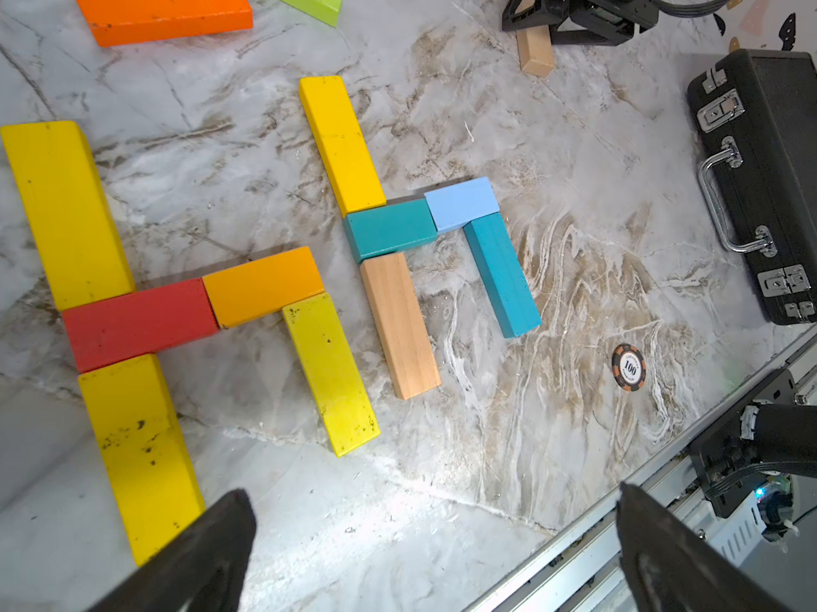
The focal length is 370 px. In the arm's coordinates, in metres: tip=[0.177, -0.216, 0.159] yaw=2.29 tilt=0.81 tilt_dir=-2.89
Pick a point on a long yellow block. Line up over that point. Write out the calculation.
Long yellow block: at (342, 145)
Where the gripper would land: (335, 443)
Offset right in the image ≈ -0.006 m
Offset up in the image ≈ 0.178 m
Image right, in the arm's axes = (cos(yaw), sin(yaw)) = (cos(2.29), sin(2.29)) = (-0.659, 0.752)
Image up, in the arm's axes = (-sin(yaw), cos(yaw)) = (-0.752, -0.659)
Move = offset right × image right + offset up × image up = -0.006 × (-0.659, 0.752) + 0.178 × (-0.752, -0.659) = (-0.130, -0.122) m
Target = tip + move = (0.177, -0.216) + (-0.130, -0.122) = (0.047, -0.338) m
Length of the move = √((-0.130)² + (-0.122)²) = 0.178 m
Already lined up (within 0.02 m)? 0.178 ≥ 0.02, so no
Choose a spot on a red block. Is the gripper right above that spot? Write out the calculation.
Red block: at (138, 324)
Where the gripper would land: (335, 443)
Offset right in the image ≈ -0.102 m
Offset up in the image ≈ 0.060 m
Image right, in the arm's axes = (cos(yaw), sin(yaw)) = (cos(2.29), sin(2.29)) = (-0.659, 0.752)
Image up, in the arm's axes = (-sin(yaw), cos(yaw)) = (-0.752, -0.659)
Move = offset right × image right + offset up × image up = -0.102 × (-0.659, 0.752) + 0.060 × (-0.752, -0.659) = (0.022, -0.116) m
Target = tip + move = (0.177, -0.216) + (0.022, -0.116) = (0.199, -0.332) m
Length of the move = √(0.022² + (-0.116)²) = 0.118 m
Lined up (within 0.02 m)? 0.118 ≥ 0.02, so no
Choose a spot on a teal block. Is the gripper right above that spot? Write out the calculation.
Teal block: at (389, 228)
Where the gripper would land: (335, 443)
Offset right in the image ≈ 0.028 m
Offset up in the image ≈ 0.129 m
Image right, in the arm's axes = (cos(yaw), sin(yaw)) = (cos(2.29), sin(2.29)) = (-0.659, 0.752)
Image up, in the arm's axes = (-sin(yaw), cos(yaw)) = (-0.752, -0.659)
Move = offset right × image right + offset up × image up = 0.028 × (-0.659, 0.752) + 0.129 × (-0.752, -0.659) = (-0.115, -0.064) m
Target = tip + move = (0.177, -0.216) + (-0.115, -0.064) = (0.062, -0.280) m
Length of the move = √((-0.115)² + (-0.064)²) = 0.132 m
Lined up (within 0.02 m)? 0.132 ≥ 0.02, so no
